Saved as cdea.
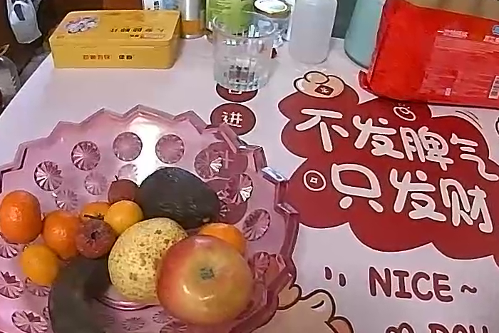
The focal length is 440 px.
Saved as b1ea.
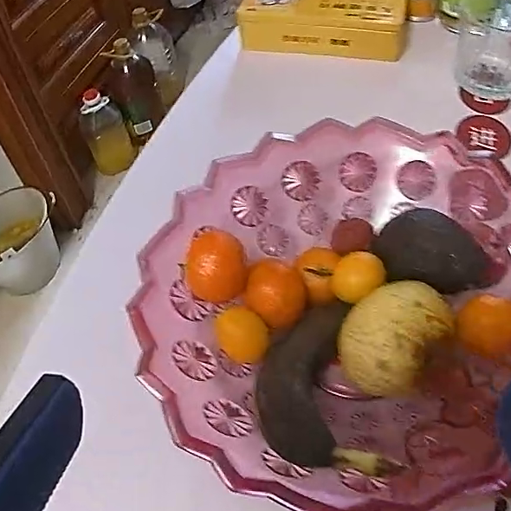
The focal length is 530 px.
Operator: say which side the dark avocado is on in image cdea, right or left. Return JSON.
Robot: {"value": "left"}
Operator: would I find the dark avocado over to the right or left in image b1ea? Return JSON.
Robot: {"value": "right"}
